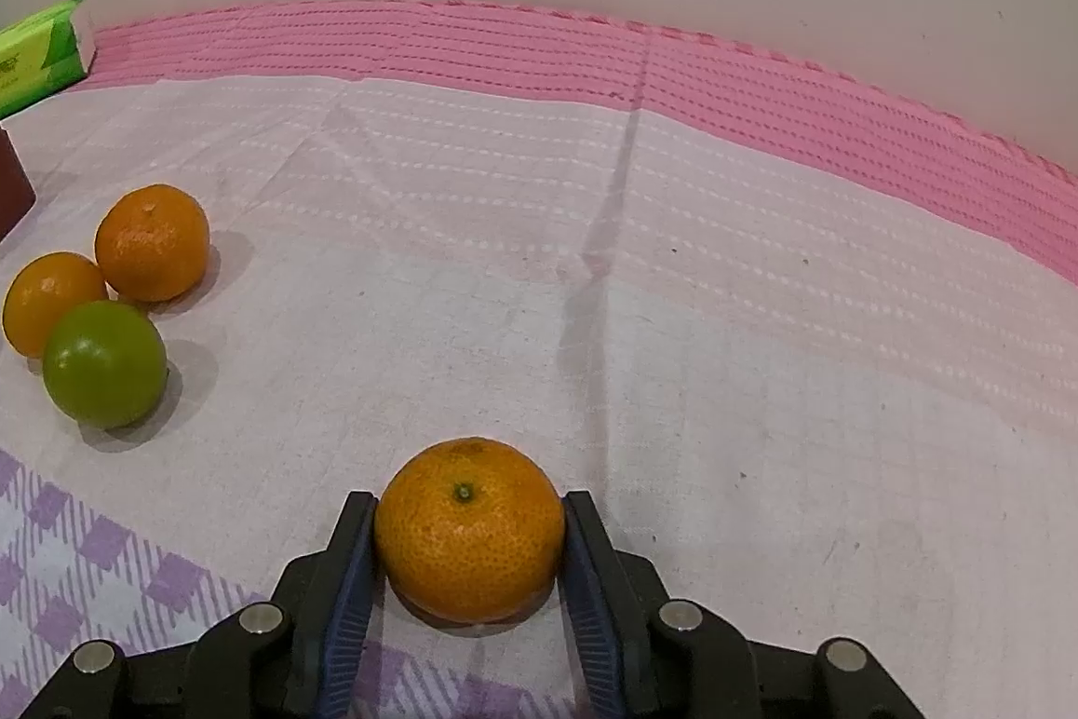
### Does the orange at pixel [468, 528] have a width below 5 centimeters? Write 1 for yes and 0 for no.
1

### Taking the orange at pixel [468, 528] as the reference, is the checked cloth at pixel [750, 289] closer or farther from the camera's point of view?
farther

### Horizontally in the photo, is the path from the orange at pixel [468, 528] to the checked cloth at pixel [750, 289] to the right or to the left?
right

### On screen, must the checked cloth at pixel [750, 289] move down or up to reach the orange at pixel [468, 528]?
down

